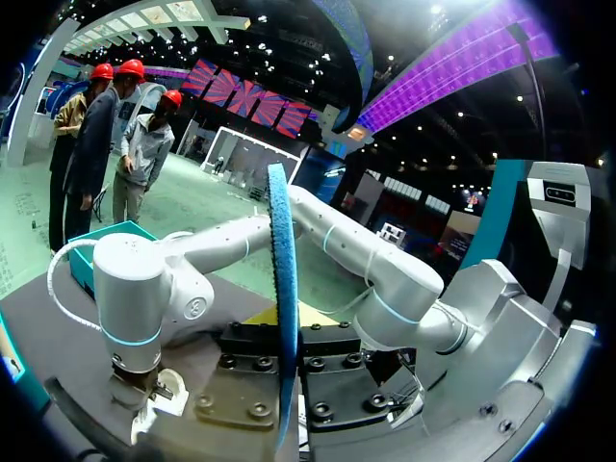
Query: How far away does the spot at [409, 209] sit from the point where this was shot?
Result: 18.4 feet
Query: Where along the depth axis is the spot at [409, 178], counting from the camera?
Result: 18.5 feet
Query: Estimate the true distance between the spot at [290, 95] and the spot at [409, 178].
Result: 15.7 feet
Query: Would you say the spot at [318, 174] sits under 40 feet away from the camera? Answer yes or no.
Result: yes
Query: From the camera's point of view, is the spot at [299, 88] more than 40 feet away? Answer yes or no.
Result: no
